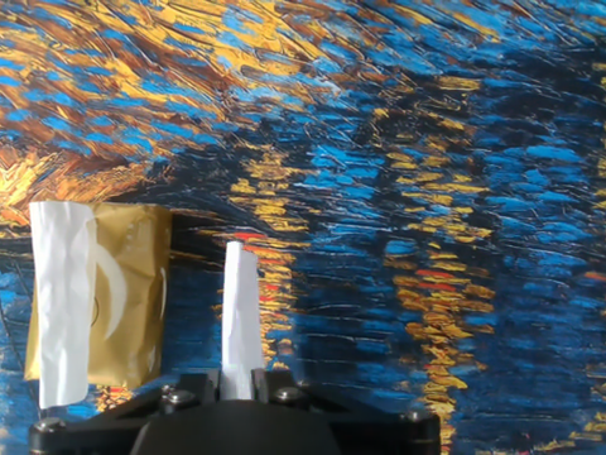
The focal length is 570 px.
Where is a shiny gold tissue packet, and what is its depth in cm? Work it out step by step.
Location: (133, 229)
Opposite edges: (130, 205), (130, 387)
Apparent span = 387 - 205 = 182 px
Real span ≈ 12.8 cm
Distance = focal length · real span / apparent span = 570 · 12.8 / 182 = 40.1 cm
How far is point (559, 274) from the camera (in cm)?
42.7
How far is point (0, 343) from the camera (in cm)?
46.4
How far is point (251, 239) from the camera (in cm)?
45.1
